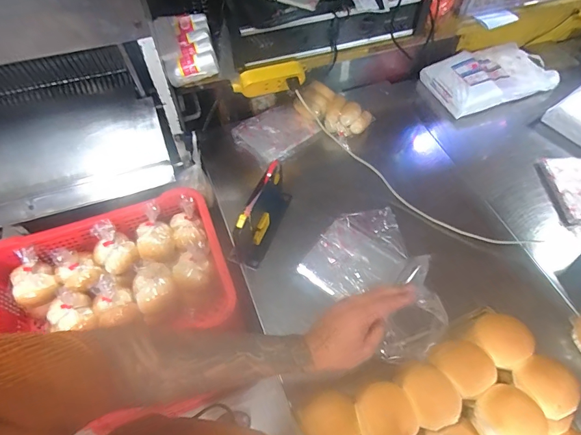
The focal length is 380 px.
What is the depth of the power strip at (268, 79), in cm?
89.2
